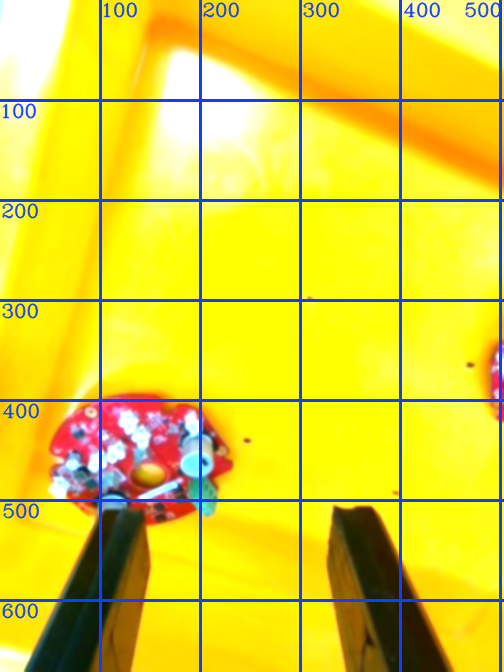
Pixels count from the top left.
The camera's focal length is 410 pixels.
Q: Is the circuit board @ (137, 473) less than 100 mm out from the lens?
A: no
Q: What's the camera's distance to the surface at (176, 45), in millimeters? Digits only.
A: 169
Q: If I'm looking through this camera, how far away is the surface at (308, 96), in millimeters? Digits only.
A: 177
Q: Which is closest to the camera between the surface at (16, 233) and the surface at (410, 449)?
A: surface at (16, 233)
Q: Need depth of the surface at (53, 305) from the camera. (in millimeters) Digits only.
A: 184
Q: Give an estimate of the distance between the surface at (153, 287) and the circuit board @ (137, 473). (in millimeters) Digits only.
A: 103
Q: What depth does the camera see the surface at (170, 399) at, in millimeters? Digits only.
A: 217
